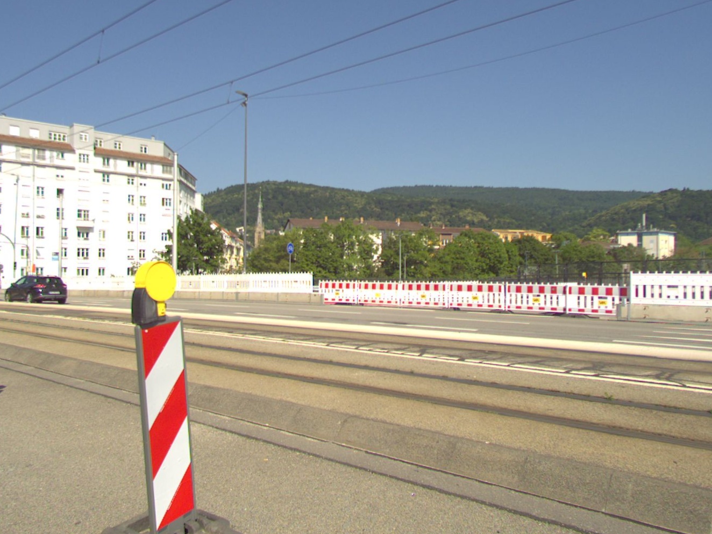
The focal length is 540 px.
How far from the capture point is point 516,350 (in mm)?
8769

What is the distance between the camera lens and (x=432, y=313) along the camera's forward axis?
20.5 metres

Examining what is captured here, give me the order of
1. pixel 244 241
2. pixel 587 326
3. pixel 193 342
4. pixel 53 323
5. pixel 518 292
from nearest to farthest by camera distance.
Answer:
pixel 193 342 < pixel 53 323 < pixel 587 326 < pixel 518 292 < pixel 244 241

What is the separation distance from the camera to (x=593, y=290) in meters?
18.2

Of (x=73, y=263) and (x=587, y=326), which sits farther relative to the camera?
(x=73, y=263)

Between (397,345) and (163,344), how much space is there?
13.1 feet

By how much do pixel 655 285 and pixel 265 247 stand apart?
63686 mm

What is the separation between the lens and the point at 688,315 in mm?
16325

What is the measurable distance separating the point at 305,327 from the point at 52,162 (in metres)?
76.5

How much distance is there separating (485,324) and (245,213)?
20.6 metres

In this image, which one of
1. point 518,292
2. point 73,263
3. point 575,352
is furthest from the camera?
point 73,263

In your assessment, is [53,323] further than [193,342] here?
Yes

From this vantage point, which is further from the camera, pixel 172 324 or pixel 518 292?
pixel 518 292

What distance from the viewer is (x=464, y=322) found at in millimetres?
16205

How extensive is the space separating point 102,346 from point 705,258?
77.7 ft

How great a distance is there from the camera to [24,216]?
2811 inches

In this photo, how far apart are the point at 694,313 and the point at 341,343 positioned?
12066 mm

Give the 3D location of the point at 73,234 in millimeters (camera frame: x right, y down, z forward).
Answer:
(-41879, -4602, 75783)

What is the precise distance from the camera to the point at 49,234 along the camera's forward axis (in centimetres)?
7358

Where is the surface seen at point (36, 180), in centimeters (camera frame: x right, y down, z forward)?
(-4555, -1202, 7244)

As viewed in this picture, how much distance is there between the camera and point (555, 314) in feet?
67.3

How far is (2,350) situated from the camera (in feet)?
27.7

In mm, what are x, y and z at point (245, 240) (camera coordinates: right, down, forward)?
(-6831, -1605, 32505)
